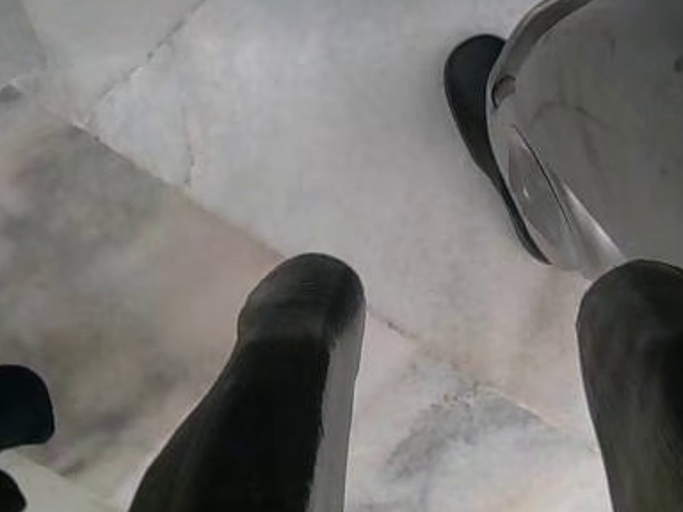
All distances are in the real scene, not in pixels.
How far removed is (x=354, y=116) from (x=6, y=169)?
0.293 metres

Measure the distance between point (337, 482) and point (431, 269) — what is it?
51.8 cm

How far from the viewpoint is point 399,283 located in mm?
600

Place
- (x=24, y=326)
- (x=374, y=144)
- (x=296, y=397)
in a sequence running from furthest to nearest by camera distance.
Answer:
(x=24, y=326) → (x=374, y=144) → (x=296, y=397)

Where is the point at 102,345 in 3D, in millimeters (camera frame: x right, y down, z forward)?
(-209, 79, 645)

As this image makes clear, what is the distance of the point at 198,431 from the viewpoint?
0.066m

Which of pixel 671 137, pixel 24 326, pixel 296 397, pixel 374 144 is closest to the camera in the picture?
pixel 296 397

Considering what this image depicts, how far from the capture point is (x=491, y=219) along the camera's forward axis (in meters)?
0.577

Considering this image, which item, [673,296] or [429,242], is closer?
[673,296]

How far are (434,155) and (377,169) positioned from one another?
4.7cm

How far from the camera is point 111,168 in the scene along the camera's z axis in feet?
1.975

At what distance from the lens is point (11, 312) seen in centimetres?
64.7

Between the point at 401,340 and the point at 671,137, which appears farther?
the point at 401,340

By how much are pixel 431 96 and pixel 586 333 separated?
486 mm

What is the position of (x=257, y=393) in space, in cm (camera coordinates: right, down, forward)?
(-0.8, 1.3, 6.9)

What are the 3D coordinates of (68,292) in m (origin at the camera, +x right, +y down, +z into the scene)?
(-0.234, 0.032, 0.636)

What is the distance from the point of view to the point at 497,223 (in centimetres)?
57.7

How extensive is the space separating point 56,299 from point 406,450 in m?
0.336

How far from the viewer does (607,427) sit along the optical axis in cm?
8.5

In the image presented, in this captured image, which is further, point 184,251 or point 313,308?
point 184,251

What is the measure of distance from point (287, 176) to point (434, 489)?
316 mm

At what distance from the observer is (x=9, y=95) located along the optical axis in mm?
596

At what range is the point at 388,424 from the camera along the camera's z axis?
0.634m
